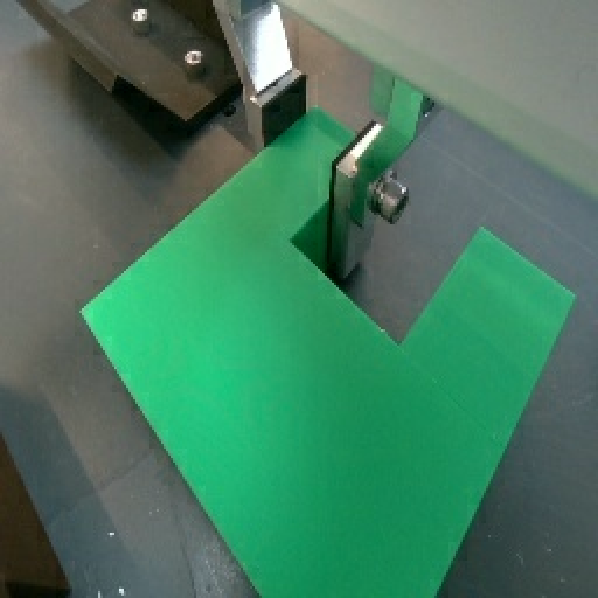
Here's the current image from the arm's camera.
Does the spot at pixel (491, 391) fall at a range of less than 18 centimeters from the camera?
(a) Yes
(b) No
a
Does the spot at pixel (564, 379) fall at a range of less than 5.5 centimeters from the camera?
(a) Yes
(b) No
b
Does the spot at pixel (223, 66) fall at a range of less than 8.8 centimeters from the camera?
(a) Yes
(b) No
b
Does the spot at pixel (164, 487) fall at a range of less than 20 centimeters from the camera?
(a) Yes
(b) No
a
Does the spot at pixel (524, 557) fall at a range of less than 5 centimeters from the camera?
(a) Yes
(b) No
b
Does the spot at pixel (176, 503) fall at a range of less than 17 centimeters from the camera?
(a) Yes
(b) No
a
